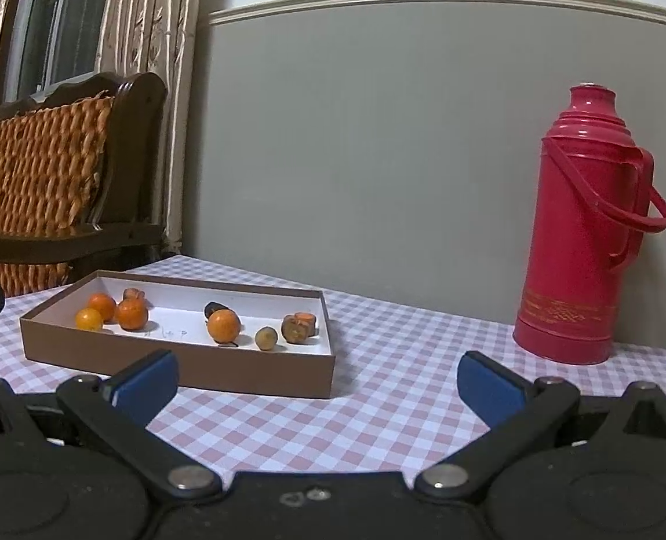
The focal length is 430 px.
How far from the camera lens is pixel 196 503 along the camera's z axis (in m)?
0.05

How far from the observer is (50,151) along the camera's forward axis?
82.7 centimetres

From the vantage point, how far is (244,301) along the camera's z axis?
0.56m

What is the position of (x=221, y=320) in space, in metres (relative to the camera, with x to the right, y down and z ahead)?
(-0.126, 0.058, 0.473)

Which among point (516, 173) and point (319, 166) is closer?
point (516, 173)

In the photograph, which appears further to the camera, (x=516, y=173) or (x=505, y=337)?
(x=516, y=173)

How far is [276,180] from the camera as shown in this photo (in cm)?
81.4

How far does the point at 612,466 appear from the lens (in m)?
0.05

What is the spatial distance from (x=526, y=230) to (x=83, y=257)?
2.563 ft

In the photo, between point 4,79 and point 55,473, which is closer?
point 55,473

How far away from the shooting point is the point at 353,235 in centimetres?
76.4

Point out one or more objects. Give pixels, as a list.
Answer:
- box (187, 368)

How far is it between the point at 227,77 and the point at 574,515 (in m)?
0.93

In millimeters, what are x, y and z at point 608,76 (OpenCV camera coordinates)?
(443, -300, 528)

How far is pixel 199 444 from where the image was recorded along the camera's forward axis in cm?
30.1

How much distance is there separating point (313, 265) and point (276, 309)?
0.822ft

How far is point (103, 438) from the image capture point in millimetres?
63

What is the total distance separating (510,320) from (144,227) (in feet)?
2.36
